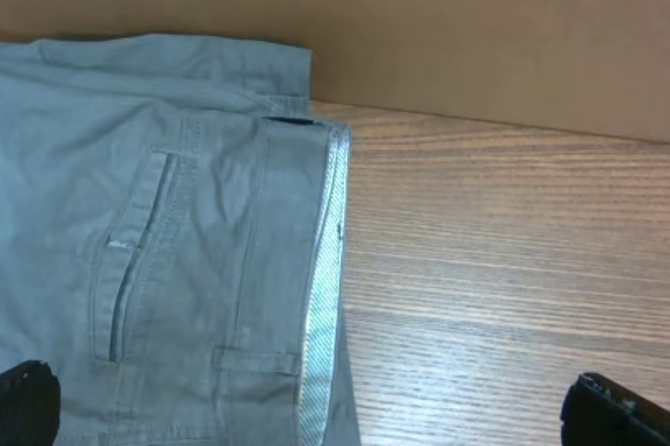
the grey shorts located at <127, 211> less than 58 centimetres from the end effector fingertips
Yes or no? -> Yes
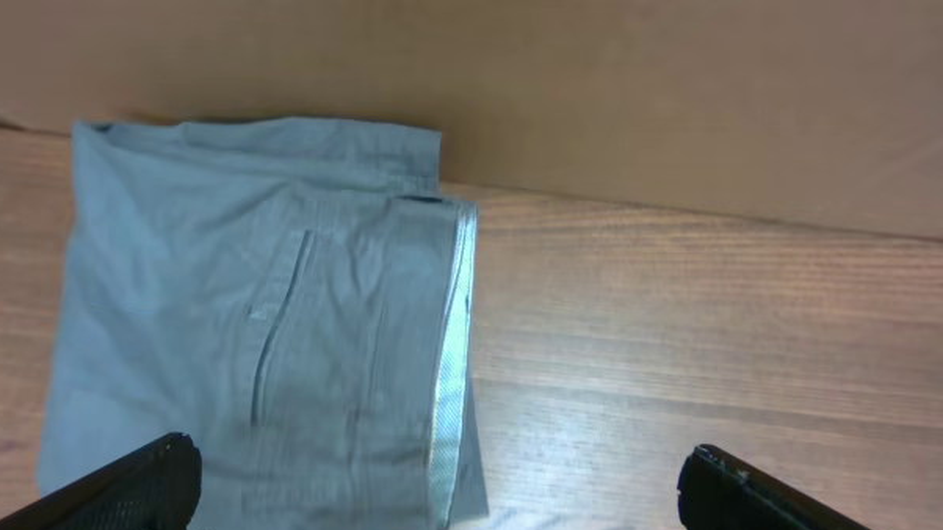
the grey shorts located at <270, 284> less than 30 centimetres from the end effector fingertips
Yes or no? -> Yes
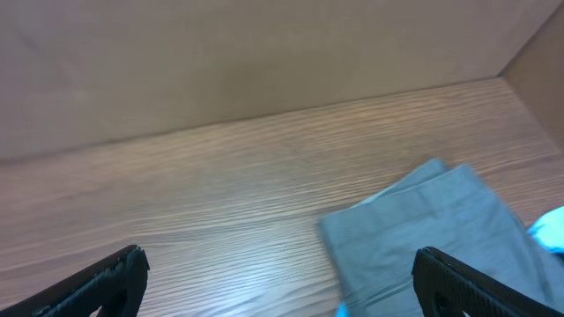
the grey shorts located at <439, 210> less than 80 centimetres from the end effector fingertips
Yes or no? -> Yes
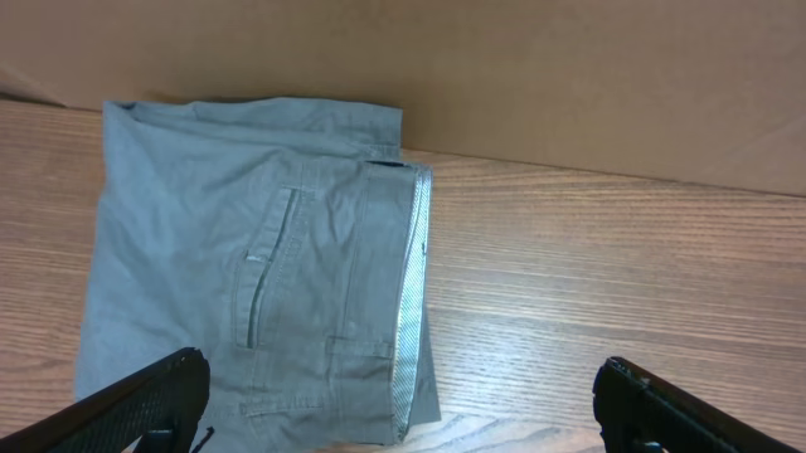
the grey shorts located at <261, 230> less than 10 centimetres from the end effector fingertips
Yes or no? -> No
